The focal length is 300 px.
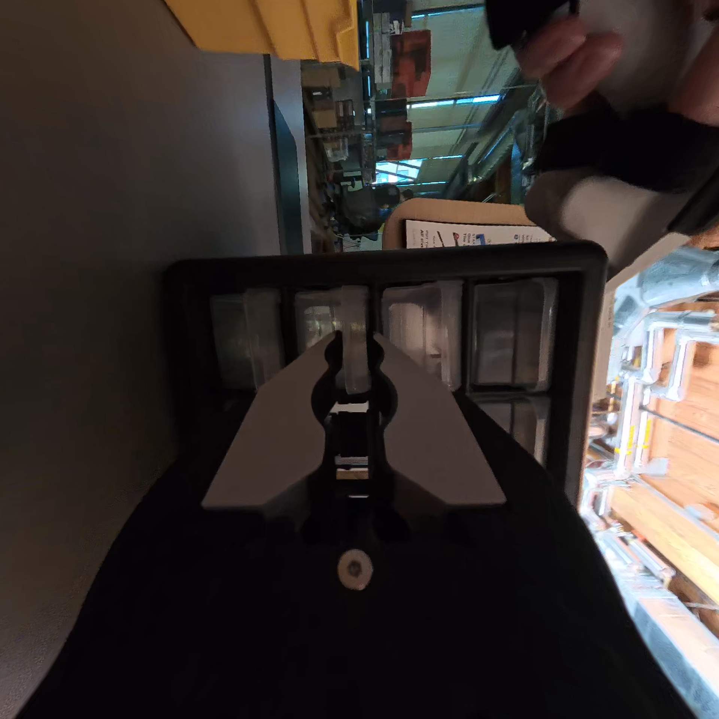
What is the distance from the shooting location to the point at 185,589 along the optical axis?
0.158 ft

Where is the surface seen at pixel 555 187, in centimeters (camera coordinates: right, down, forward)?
(9.8, -8.6, 15.0)

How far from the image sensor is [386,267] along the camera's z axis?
142mm

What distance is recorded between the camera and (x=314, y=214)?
13.394 ft

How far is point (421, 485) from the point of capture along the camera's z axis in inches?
2.66

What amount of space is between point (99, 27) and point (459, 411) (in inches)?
8.09

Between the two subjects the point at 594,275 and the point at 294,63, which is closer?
the point at 594,275

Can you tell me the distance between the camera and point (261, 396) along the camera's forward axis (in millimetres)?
94

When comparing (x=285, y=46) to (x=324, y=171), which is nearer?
(x=285, y=46)

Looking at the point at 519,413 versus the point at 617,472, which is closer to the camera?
the point at 519,413

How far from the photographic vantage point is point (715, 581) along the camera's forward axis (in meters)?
1.897

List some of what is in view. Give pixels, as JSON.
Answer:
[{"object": "small transparent drawer", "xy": [330, 330]}]

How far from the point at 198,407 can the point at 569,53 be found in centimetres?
21.6

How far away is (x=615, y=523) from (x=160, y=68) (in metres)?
3.798

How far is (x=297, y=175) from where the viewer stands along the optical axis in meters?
0.436

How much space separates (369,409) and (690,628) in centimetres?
329.5

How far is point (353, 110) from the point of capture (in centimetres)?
360.7

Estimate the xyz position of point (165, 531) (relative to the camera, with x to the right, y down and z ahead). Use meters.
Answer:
(-0.038, 0.034, 0.059)
